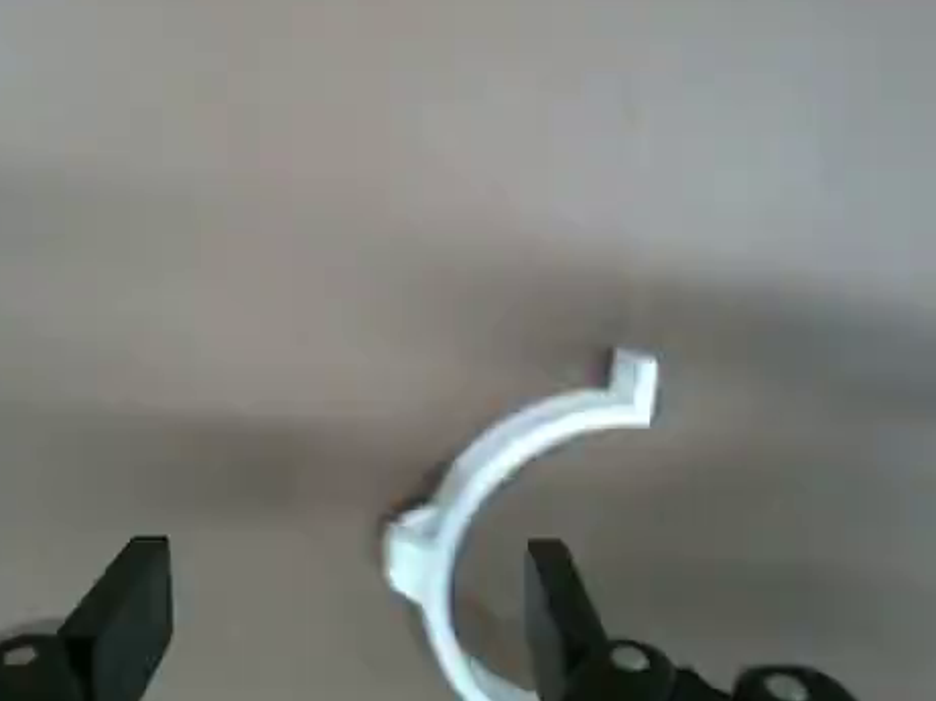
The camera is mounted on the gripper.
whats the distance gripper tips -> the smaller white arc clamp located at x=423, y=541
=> 0.106 meters.
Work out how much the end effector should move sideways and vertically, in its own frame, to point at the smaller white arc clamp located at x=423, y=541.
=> Right 0.016 meters; down 0.038 meters.
